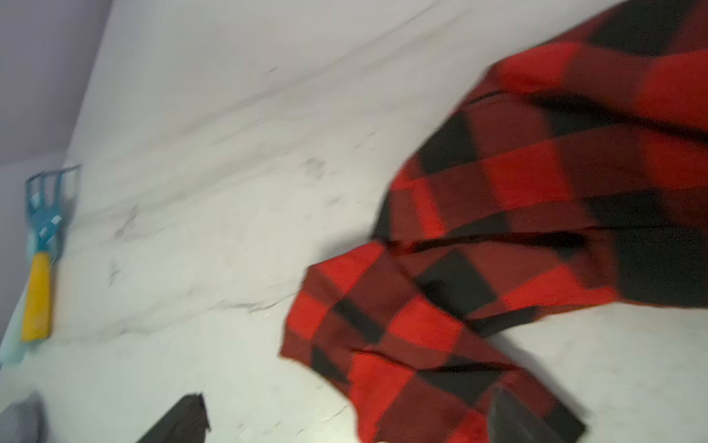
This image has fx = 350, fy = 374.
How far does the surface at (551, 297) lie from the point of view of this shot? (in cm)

21.2

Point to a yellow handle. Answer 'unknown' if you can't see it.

(42, 260)

